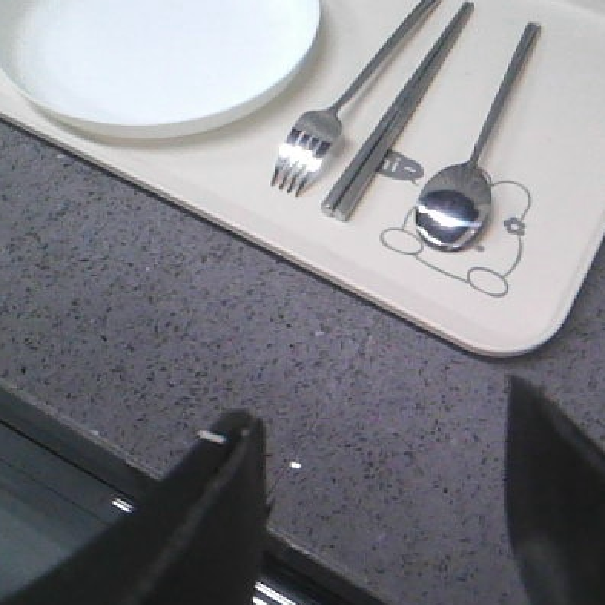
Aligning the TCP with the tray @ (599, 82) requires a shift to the right.
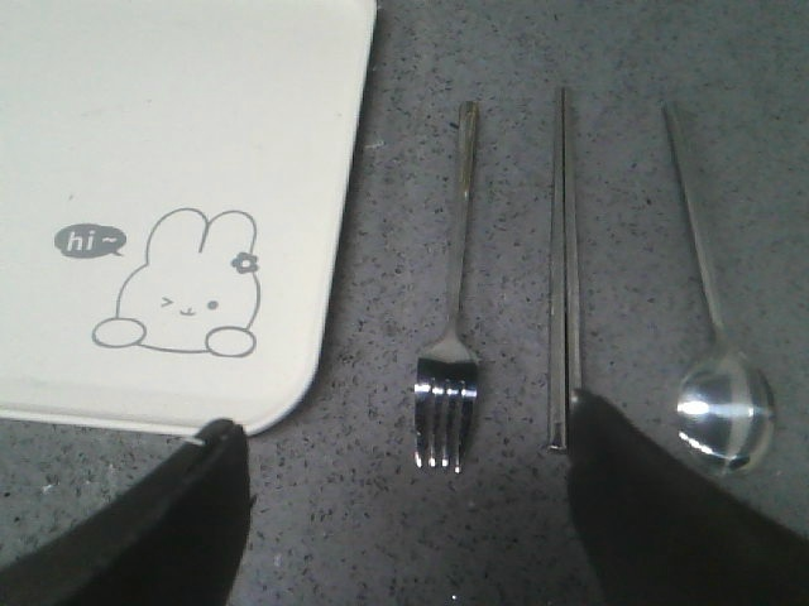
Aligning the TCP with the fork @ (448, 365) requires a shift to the right.
